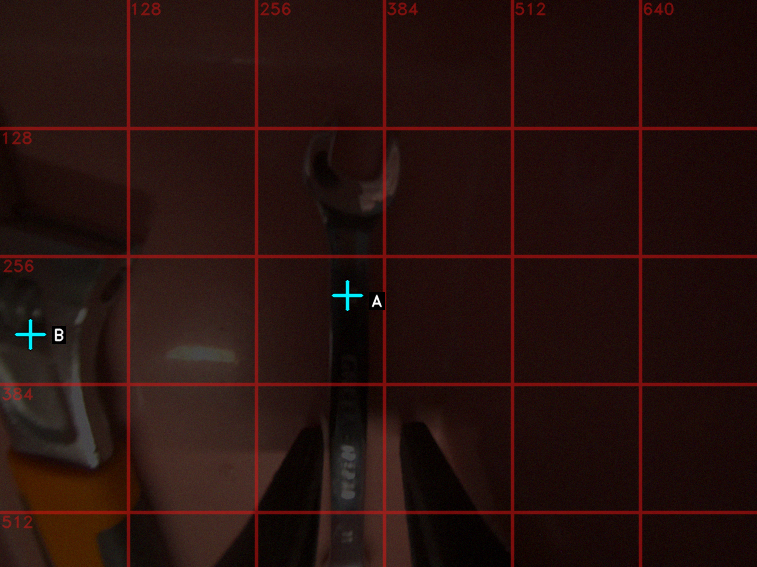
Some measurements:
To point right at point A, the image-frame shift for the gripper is up.
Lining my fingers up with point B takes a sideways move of 2.8 inches left.
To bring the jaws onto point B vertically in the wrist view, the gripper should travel 1.9 inches up.
